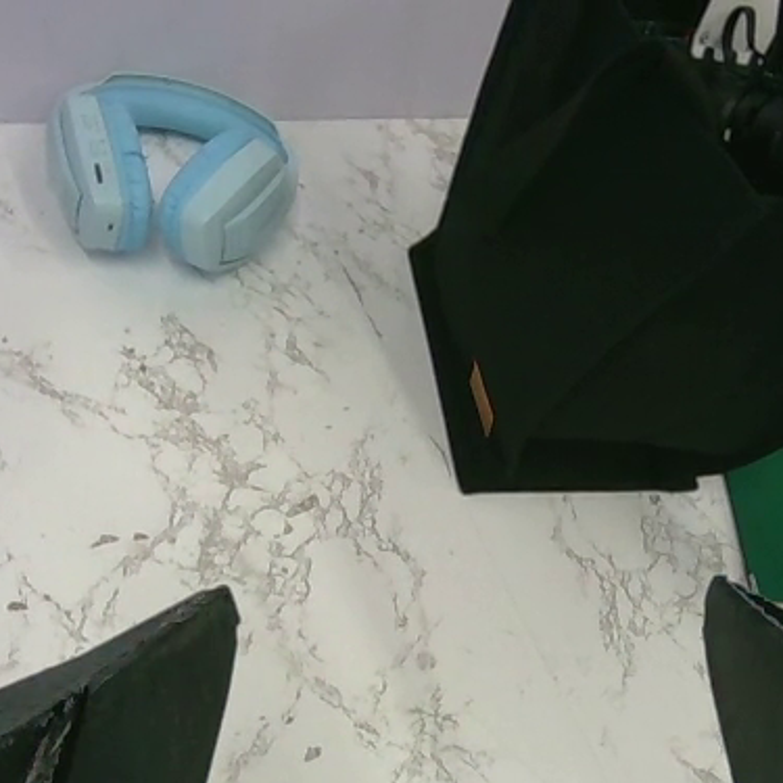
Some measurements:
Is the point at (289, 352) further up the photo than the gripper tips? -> Yes.
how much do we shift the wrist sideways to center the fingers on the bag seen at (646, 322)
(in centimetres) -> Close to 9.7 cm to the right.
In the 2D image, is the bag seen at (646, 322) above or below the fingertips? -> In the 2D image, the bag seen at (646, 322) is above the fingertips.
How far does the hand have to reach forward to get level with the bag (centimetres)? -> 28.5 cm more.
